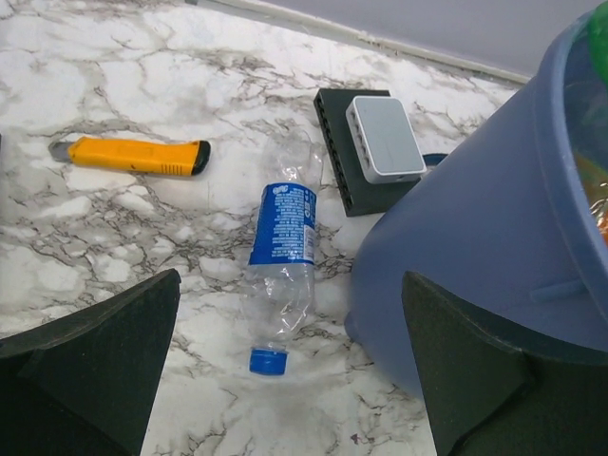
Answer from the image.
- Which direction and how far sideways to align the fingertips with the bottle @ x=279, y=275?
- 0.017 meters left
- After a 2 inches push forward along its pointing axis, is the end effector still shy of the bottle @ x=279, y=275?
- yes
